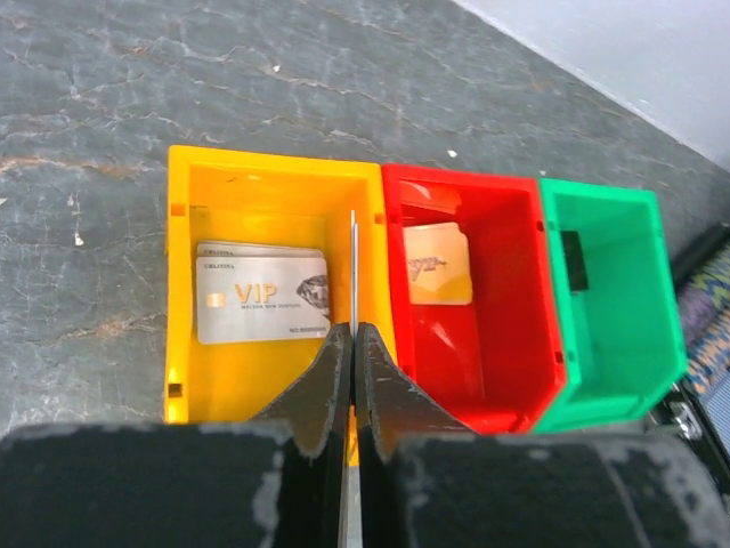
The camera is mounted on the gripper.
1. Which is nearer to us in this shot, the spot at pixel <294, 66> or the spot at pixel <521, 80>?
the spot at pixel <294, 66>
2. Which is nearer to us in this shot, the spot at pixel <80, 251> or the spot at pixel <729, 419>?
the spot at pixel <80, 251>
3. Quick one: depth of the spot at pixel <134, 347>? Round it.
30 cm
4. The spot at pixel <201, 177> — depth? Round it.
27 cm
5. distance from camera to the spot at pixel <212, 410>? Round it.
30 cm
